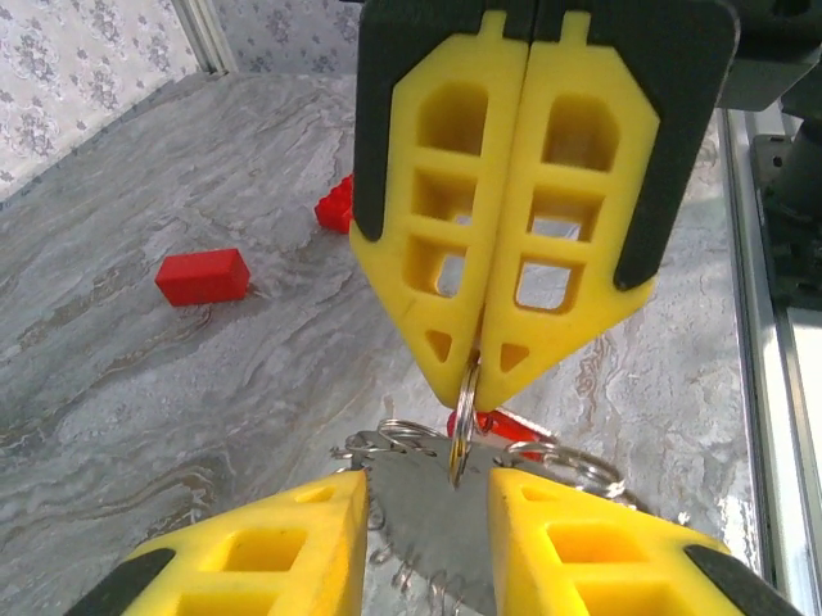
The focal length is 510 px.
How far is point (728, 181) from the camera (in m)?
0.412
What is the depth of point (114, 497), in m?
0.293
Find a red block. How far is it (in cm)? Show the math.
Location: (209, 276)
Edge pixels: (156, 283), (247, 272)
Size in pixels = √((247 - 156)² + (283 - 272)²) = 92 px
Real size ≈ 6.7 cm
Distance = focal length · real size / size in pixels = 510 · 6.7 / 92 = 37.1 cm
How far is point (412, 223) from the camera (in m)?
0.084
